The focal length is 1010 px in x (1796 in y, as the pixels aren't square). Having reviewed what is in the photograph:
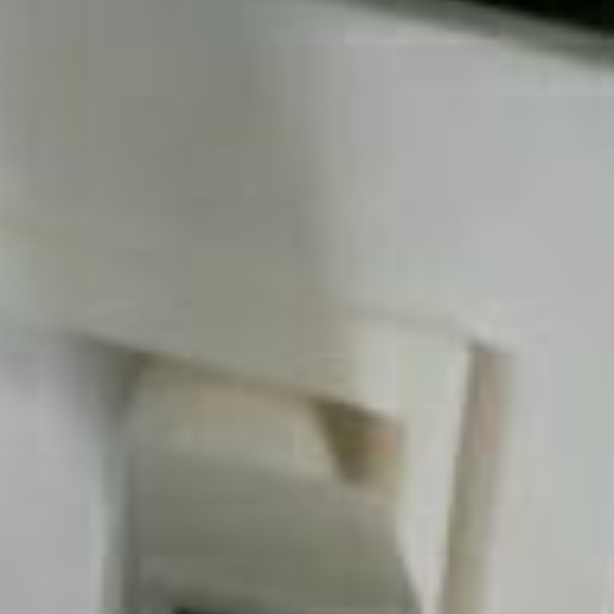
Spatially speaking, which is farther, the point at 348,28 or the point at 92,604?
the point at 92,604

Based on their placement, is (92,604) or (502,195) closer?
(502,195)

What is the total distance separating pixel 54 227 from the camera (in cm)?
11.7

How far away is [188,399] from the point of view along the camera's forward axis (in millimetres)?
129

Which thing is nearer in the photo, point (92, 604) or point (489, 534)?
point (489, 534)

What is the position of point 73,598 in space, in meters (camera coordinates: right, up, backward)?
(-0.035, -0.025, -0.151)

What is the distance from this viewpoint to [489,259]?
0.123 meters

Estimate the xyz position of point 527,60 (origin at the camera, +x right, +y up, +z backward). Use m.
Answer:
(0.025, 0.016, -0.120)

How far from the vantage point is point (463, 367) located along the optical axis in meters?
0.124

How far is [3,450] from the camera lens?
147 mm

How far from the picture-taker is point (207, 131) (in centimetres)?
11.7

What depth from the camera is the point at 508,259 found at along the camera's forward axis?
0.123 meters

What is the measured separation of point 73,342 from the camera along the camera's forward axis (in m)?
0.145

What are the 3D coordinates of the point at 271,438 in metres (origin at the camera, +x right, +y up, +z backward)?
(-0.004, -0.009, -0.125)

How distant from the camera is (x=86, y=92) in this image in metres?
0.115

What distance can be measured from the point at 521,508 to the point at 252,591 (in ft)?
0.143

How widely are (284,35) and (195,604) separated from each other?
0.135 ft

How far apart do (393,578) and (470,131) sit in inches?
1.28

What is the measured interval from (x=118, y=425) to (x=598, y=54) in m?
0.072

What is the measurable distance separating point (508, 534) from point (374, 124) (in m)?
0.034

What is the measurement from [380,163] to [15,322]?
57mm
